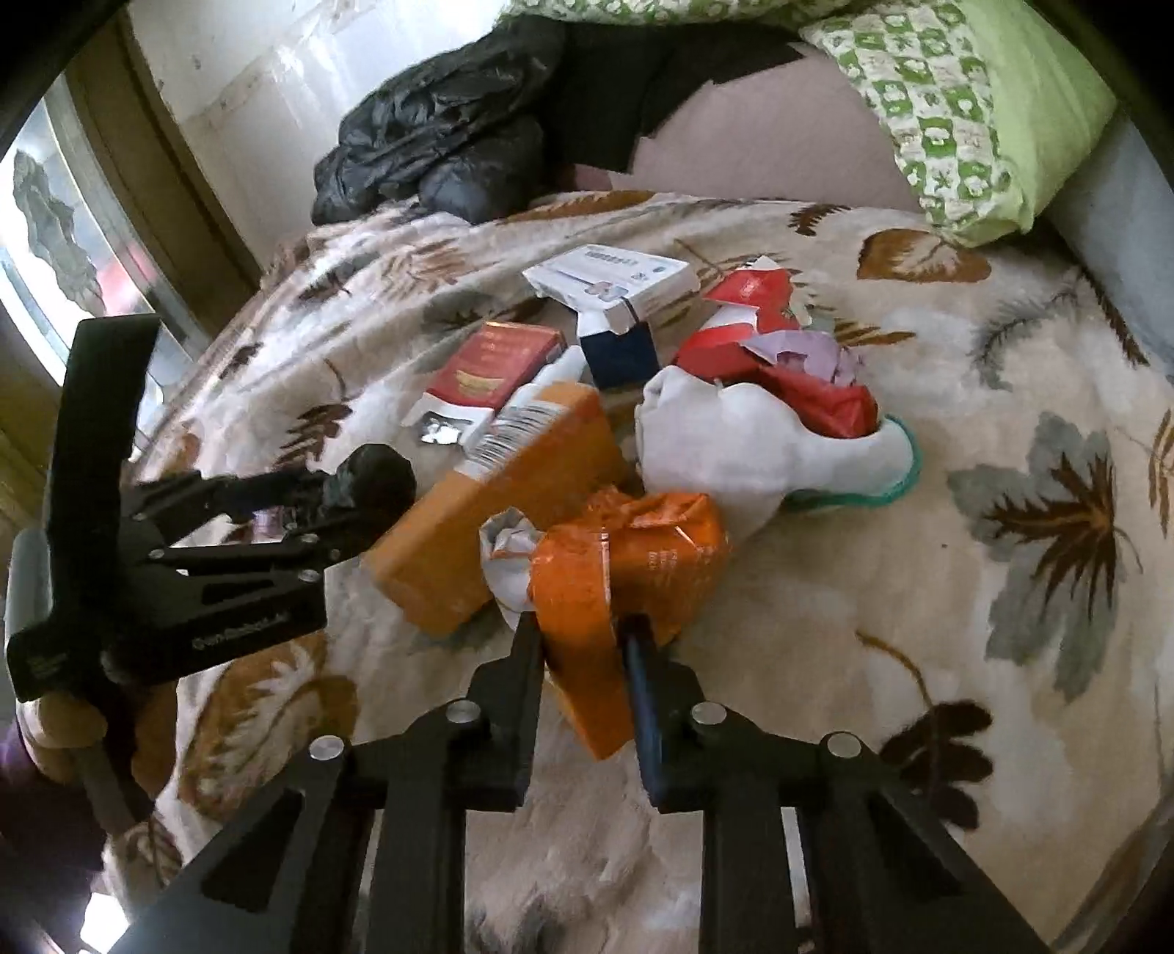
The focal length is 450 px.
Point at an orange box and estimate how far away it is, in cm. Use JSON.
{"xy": [548, 452], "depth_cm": 15.3}
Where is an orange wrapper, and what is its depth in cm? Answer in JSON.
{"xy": [650, 555], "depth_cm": 11.4}
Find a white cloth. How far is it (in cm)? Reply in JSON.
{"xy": [735, 445], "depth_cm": 12.2}
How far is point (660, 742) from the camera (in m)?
0.070
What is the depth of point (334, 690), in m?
0.162
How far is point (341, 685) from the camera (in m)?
0.163
